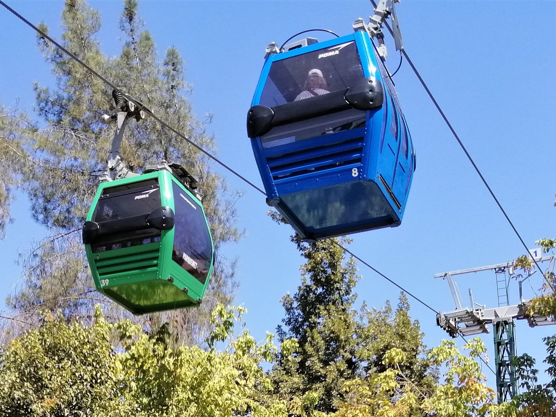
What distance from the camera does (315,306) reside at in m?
22.4

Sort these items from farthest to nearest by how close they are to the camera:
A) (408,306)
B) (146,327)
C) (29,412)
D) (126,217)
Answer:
(408,306) > (146,327) > (29,412) > (126,217)

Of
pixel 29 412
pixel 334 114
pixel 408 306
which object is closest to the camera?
pixel 334 114

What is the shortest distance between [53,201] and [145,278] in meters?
11.6

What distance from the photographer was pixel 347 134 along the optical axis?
19.0 ft

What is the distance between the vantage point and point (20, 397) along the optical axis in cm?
1259

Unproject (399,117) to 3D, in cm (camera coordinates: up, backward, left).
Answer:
(75, -650, -100)

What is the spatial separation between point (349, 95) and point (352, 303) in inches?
669

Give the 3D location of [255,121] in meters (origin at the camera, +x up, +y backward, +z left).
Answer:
(0.66, -6.01, 0.17)

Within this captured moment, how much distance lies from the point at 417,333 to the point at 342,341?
208cm

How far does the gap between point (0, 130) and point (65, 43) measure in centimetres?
335

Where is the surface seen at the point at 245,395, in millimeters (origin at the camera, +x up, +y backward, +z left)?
(-3109, -13243, 540)

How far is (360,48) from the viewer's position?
6.06 m

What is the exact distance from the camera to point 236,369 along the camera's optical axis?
13.0 m

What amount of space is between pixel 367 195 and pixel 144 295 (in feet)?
9.19

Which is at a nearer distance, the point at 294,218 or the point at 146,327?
the point at 294,218

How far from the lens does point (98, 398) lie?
12718mm

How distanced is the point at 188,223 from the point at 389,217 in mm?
2185

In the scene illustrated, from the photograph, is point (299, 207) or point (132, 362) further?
point (132, 362)

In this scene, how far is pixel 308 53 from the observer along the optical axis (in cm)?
620

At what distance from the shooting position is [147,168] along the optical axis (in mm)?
8057

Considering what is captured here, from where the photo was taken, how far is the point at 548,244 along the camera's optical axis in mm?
11411

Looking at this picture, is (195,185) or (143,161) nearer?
(195,185)
